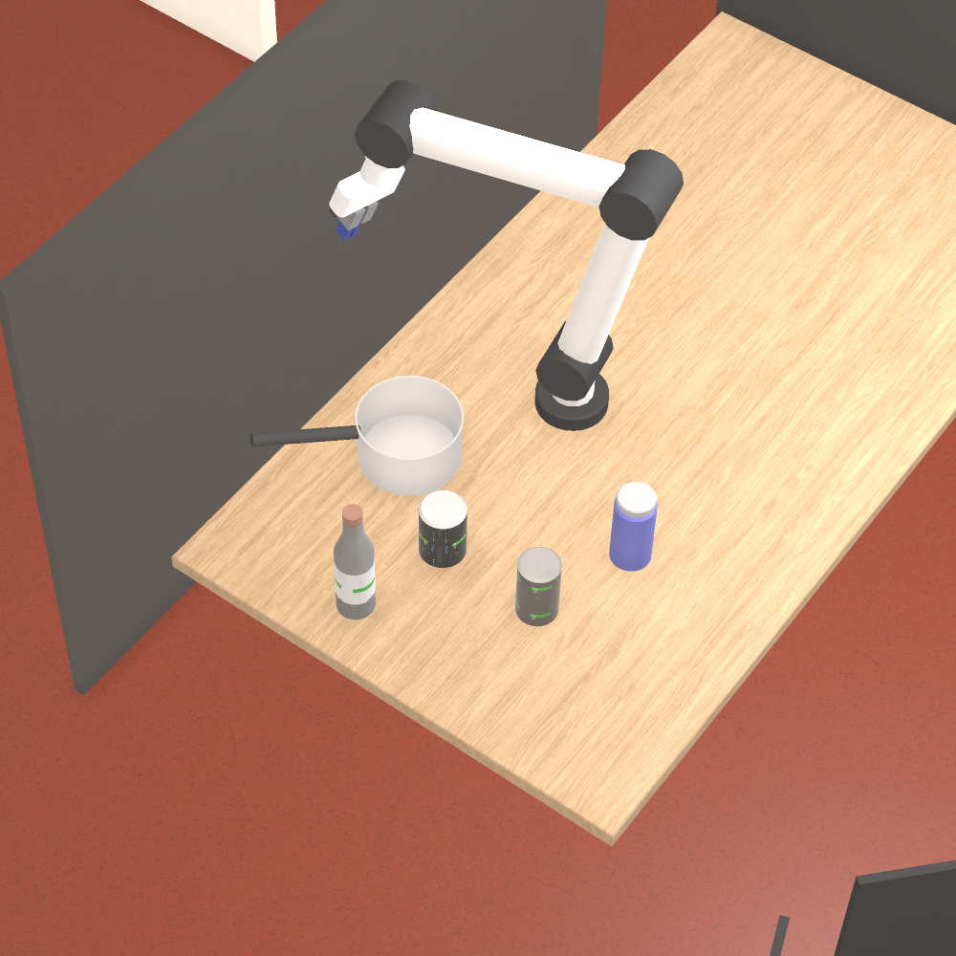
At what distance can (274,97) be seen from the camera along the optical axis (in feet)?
13.00

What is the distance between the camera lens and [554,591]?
3.72m

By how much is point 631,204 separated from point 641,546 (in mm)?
545

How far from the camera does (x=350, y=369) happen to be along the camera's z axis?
15.387 ft

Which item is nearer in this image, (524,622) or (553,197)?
(524,622)

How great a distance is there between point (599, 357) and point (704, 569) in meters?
0.38

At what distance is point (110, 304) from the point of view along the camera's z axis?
3853 mm

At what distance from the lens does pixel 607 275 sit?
3.73 m

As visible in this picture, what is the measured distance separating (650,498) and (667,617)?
191 millimetres

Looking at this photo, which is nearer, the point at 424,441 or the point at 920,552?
the point at 424,441

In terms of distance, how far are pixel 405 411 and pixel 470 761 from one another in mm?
700

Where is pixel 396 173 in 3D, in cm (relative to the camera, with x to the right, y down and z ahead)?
(-12.7, -47.2, 387.4)

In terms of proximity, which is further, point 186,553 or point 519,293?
point 519,293

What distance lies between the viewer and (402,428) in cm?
400.7

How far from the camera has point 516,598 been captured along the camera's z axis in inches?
148.07

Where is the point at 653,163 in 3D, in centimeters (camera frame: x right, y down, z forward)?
(25.2, -45.1, 359.3)

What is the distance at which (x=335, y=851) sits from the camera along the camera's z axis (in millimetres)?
4248

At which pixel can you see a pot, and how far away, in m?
(397,435), 3.998 m
